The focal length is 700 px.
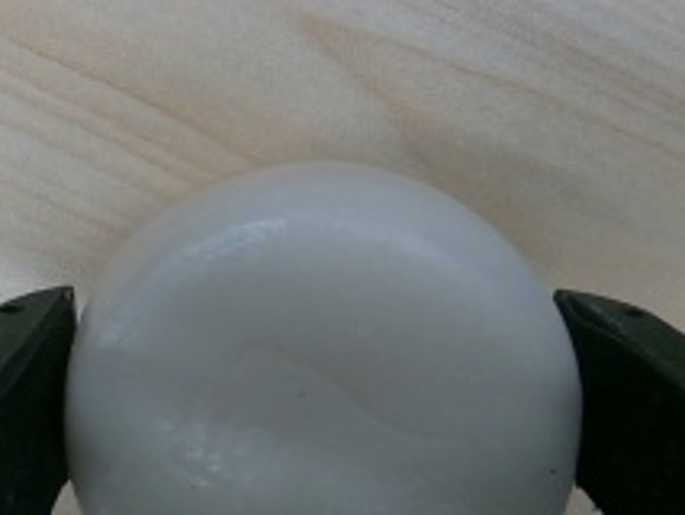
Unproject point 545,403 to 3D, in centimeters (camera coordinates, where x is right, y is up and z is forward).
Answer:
(2.3, -1.7, 8.3)

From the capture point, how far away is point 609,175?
125 millimetres

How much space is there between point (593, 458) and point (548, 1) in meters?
0.072

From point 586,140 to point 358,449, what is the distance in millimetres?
71

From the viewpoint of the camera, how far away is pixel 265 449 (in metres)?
0.079

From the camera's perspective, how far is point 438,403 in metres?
0.080

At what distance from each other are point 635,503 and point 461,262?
34 millimetres

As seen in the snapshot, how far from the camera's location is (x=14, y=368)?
7.1 centimetres

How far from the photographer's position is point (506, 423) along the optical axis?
81 millimetres

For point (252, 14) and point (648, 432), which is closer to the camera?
point (648, 432)

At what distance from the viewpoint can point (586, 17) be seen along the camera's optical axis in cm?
12.0

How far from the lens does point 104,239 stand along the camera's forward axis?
0.114m

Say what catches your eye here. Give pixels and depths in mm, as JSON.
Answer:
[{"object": "smooth white ball", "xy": [319, 413], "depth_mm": 78}]

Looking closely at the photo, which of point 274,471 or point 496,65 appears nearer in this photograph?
point 274,471

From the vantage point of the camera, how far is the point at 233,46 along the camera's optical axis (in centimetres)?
11.2

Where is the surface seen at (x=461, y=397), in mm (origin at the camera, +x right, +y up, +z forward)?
(13, -16, 80)

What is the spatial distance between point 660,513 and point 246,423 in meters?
0.046
